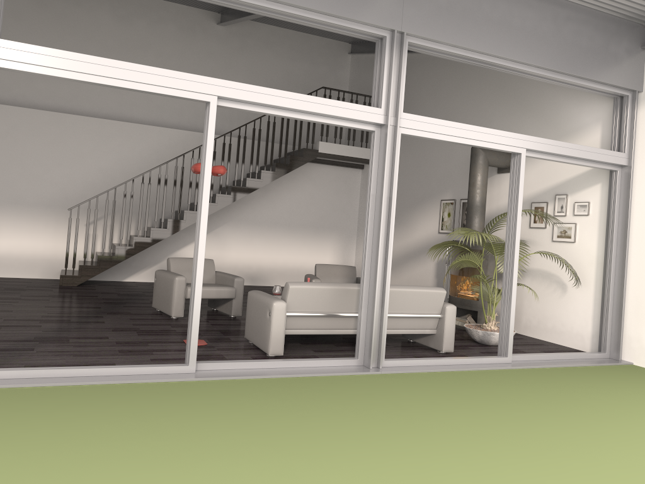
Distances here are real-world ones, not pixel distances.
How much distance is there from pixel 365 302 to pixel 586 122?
4.05 m

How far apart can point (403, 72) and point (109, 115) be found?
8.06 metres

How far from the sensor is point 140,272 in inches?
420

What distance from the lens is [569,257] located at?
23.3ft

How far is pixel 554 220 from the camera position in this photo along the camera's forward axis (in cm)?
738

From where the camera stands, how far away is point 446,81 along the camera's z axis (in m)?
9.86

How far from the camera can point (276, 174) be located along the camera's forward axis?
35.1 feet

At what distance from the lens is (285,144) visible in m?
10.8

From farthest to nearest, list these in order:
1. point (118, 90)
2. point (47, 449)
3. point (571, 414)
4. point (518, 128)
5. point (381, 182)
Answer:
point (118, 90)
point (518, 128)
point (381, 182)
point (571, 414)
point (47, 449)

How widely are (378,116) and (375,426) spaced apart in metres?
2.70

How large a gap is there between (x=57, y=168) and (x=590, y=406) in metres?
9.25

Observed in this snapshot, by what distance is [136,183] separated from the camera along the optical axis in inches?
418

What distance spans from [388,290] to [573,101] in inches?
160

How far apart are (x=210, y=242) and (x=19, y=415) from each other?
315 inches

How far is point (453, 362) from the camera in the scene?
212 inches

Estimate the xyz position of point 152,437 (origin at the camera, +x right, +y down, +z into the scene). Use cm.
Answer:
(-94, 120, 309)

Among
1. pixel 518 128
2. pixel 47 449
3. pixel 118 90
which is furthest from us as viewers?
pixel 118 90

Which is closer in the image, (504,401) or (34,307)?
(504,401)

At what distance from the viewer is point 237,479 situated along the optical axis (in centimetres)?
264

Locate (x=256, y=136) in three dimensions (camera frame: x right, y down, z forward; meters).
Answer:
(-1.49, -1.90, 12.61)

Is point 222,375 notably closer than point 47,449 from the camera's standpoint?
No

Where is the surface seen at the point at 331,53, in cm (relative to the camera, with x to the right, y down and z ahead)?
(20, -398, 1333)

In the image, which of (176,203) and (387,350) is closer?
(387,350)
